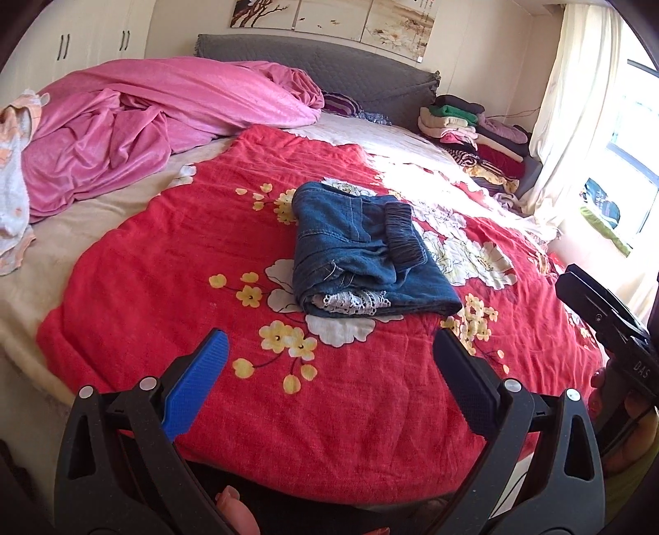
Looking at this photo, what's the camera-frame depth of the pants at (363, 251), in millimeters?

228 mm.

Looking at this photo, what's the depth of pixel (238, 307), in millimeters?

210 mm.

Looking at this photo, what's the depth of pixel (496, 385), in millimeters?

63 mm.

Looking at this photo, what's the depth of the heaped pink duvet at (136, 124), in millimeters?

354 mm.

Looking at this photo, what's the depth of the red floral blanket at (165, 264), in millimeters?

219 mm.

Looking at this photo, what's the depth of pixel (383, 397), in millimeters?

185 mm.

